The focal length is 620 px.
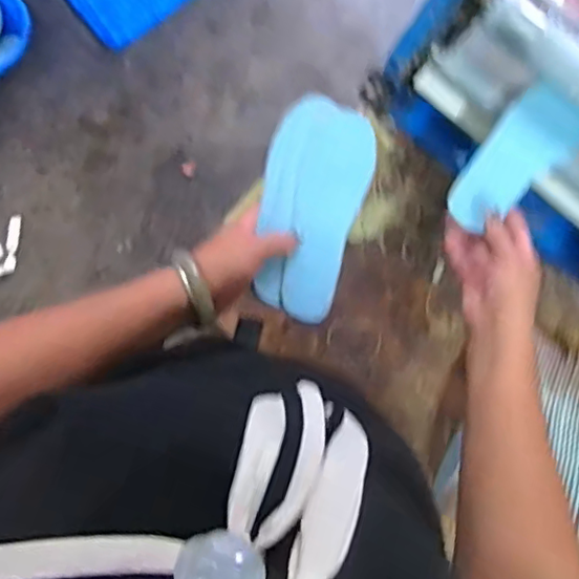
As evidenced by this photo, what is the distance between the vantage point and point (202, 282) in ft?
1.761

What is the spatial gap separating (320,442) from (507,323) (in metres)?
0.307

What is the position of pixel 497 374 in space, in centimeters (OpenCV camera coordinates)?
(17.6, 7.0, 53.2)

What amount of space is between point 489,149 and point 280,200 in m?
0.234

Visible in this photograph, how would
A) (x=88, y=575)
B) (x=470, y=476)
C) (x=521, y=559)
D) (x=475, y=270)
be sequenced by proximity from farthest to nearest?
(x=475, y=270), (x=470, y=476), (x=521, y=559), (x=88, y=575)

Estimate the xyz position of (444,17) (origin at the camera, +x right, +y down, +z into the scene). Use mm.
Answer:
(170, -299, 644)

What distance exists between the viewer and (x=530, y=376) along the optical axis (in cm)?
52.8

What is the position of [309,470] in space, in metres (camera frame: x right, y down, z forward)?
(0.010, 0.079, 0.290)

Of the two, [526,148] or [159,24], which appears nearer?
[526,148]

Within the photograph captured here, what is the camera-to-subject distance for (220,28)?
5.033 ft

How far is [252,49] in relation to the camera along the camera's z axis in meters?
1.539

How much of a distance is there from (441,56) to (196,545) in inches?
24.82

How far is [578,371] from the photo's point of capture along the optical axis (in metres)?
0.730

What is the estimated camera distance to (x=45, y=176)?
60.02 inches

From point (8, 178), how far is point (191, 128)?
46.2cm

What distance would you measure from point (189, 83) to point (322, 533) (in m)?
1.417

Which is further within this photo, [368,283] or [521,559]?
[368,283]

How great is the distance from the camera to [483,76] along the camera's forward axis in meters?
0.684

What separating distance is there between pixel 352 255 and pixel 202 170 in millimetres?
817

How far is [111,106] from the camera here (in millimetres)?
1507

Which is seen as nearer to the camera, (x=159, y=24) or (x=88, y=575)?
(x=88, y=575)

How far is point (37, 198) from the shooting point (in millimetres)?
1524

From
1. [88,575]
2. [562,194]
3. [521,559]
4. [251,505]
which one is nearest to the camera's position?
[88,575]
